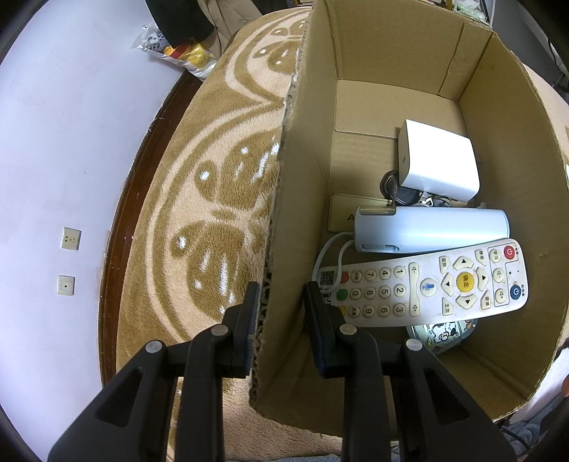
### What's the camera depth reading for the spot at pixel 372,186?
0.159 m

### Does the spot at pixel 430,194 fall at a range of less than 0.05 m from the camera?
no

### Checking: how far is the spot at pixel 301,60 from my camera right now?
0.070 m

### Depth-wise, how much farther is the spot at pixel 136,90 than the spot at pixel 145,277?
0.443 m

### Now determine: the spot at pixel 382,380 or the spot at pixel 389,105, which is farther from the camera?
the spot at pixel 389,105

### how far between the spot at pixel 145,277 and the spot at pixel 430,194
0.303 m

